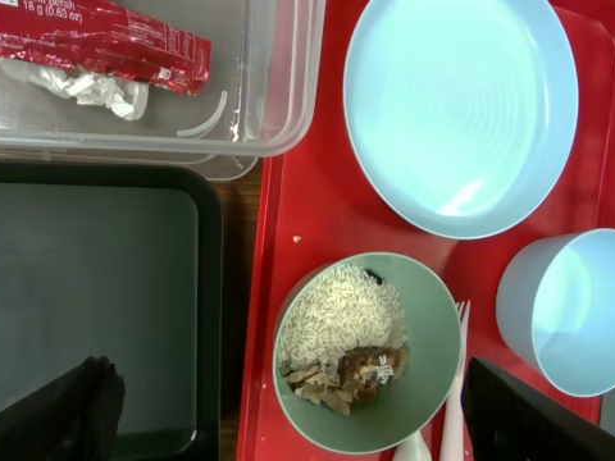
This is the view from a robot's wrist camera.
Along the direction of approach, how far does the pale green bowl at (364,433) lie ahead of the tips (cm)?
Approx. 10.2 cm.
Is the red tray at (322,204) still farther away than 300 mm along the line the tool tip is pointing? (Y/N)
N.
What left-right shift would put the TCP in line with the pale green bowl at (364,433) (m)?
Right: 0.044 m.
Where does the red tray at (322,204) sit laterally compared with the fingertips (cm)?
Right: 1.9 cm.
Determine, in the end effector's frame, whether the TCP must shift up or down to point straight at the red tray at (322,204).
Down.
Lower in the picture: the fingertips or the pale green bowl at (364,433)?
The pale green bowl at (364,433).
